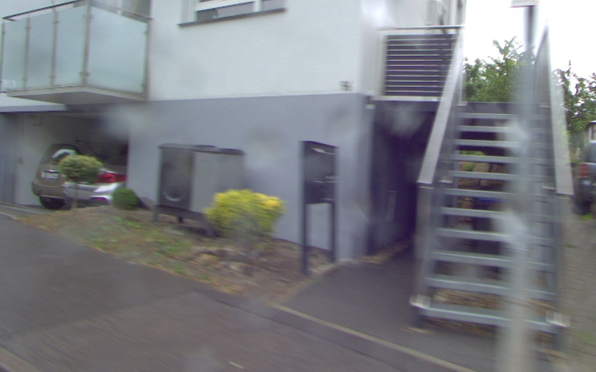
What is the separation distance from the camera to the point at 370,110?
22.2 feet

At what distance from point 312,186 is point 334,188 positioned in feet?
2.84

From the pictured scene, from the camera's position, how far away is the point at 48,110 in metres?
11.2

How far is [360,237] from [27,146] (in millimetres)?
9911

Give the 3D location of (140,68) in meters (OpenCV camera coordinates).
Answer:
(-2.56, -1.89, 8.88)

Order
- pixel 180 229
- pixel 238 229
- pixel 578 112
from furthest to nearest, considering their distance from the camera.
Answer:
pixel 578 112, pixel 180 229, pixel 238 229

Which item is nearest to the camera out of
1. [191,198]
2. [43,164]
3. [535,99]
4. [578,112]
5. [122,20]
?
[535,99]

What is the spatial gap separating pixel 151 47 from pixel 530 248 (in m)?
7.70

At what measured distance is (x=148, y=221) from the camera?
25.9ft

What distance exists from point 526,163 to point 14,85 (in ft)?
30.6

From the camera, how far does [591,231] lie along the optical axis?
8.12 metres

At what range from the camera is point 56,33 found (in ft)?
28.7

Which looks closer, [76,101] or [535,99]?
[535,99]

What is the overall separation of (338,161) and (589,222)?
5.92m

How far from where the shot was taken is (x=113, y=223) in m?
7.42

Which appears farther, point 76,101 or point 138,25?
point 76,101

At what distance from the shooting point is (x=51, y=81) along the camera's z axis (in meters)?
8.63

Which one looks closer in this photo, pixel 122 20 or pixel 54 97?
pixel 122 20

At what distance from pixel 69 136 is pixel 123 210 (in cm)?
634

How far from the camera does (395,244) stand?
8.39 m

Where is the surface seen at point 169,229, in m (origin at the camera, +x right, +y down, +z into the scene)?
(-1.77, 0.58, 7.57)

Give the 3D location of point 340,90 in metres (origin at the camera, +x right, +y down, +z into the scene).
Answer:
(0.57, -1.19, 6.51)

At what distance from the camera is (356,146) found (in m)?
6.34
